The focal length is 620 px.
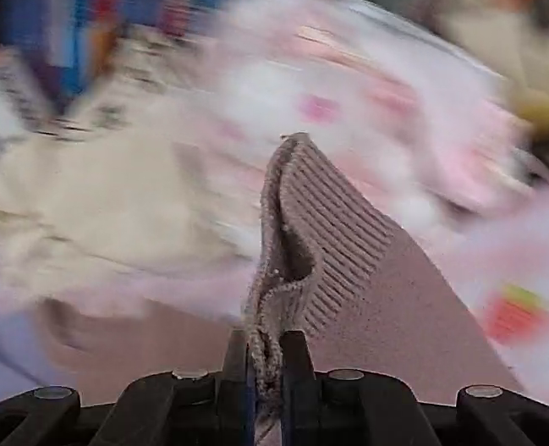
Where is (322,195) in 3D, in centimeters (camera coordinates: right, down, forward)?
(1.2, -0.6, 15.1)

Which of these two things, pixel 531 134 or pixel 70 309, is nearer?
pixel 531 134

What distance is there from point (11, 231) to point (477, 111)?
43.4 centimetres

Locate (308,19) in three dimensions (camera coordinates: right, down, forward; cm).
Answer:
(2.0, -11.6, 34.8)

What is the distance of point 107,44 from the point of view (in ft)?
1.747

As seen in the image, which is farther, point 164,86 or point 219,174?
point 164,86

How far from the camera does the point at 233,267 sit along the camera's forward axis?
18.20 inches

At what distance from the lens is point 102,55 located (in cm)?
54.1

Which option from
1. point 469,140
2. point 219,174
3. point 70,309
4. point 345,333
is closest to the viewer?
point 345,333

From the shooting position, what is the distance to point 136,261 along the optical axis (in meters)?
0.492

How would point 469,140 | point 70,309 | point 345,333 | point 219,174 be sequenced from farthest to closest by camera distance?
point 70,309
point 219,174
point 469,140
point 345,333

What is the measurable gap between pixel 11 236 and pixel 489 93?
1.448 ft

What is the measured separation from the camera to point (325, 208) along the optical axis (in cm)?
15.1

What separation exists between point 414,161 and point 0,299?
416 millimetres

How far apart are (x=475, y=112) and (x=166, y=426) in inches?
12.64

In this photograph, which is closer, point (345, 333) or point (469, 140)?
point (345, 333)

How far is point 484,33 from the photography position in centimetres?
37.9

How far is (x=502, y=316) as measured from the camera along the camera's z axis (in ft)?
1.098

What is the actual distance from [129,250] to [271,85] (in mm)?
207

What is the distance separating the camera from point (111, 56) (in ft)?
1.766

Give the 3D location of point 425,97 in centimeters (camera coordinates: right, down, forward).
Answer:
(8.6, -7.0, 34.7)

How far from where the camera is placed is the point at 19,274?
1.814 ft

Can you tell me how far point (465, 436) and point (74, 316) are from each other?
446mm
